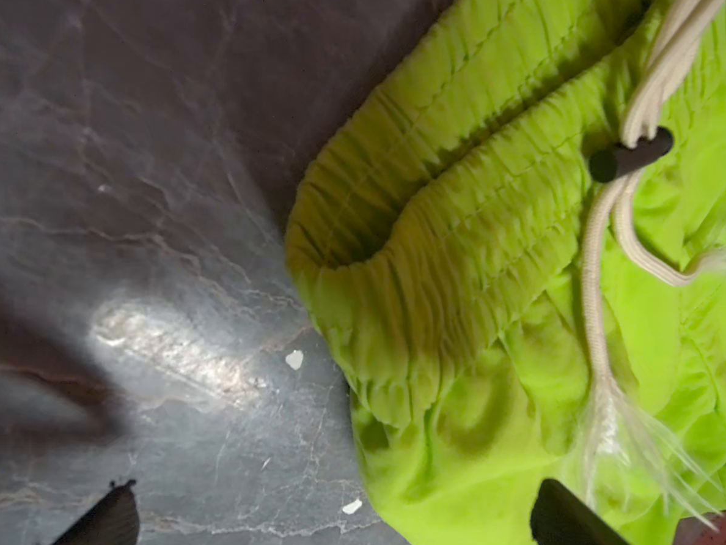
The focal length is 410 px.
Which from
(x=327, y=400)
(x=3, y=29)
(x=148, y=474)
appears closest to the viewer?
(x=3, y=29)

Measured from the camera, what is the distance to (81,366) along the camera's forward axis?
0.091 metres

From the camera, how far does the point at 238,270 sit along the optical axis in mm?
101

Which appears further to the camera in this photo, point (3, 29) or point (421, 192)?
point (421, 192)

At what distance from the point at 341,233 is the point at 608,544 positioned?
0.076 metres

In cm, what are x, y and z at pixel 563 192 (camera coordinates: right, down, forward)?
(5.4, -2.0, 11.5)

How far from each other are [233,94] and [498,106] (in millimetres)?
66

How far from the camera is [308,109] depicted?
9.5cm

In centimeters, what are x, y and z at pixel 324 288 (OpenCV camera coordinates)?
(-0.9, 0.3, 9.2)

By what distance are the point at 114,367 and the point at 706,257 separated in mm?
220

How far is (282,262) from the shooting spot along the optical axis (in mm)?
107

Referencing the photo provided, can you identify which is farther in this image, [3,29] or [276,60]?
[276,60]

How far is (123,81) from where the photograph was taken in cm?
7.4

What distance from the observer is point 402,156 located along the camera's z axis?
0.334 feet

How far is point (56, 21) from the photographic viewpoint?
66mm

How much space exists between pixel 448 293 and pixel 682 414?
0.225m

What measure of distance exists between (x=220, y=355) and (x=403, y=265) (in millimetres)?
54

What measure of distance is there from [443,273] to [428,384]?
0.026 meters

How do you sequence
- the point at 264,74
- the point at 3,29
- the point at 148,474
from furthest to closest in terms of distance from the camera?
the point at 148,474, the point at 264,74, the point at 3,29

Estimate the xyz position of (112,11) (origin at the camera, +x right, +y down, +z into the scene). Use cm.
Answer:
(-4.4, -4.3, 7.0)

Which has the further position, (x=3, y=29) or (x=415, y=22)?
(x=415, y=22)

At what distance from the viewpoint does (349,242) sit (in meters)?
0.101

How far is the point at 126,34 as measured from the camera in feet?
0.236
